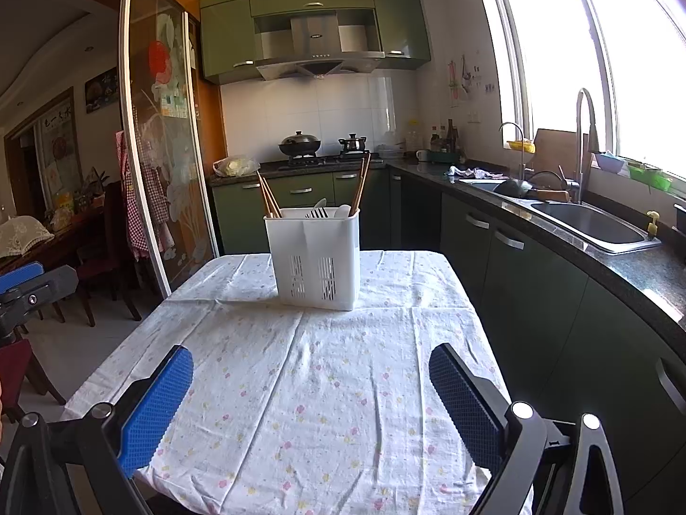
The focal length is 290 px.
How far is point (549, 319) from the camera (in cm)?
50.5
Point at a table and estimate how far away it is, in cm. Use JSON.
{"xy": [310, 383], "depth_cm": 34.2}
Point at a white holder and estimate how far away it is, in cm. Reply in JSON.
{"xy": [316, 259], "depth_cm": 45.4}
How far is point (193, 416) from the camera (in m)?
0.299
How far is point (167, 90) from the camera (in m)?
1.334
